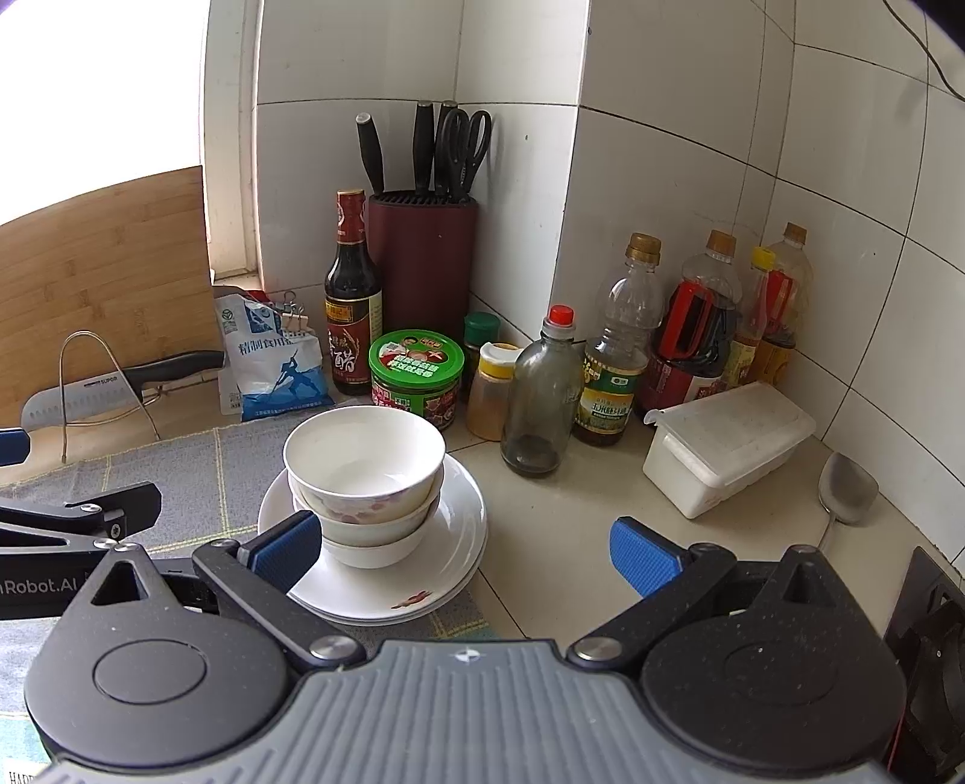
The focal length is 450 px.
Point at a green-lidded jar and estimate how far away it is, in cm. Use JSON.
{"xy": [417, 366], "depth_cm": 46.5}
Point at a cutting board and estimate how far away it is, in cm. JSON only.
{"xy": [112, 262], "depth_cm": 37.2}
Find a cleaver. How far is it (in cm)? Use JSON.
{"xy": [95, 395], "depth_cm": 39.1}
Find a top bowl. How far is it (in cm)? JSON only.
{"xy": [370, 464], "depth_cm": 34.1}
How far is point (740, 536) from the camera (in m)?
0.402
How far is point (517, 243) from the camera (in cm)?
45.8
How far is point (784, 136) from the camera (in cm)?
46.3
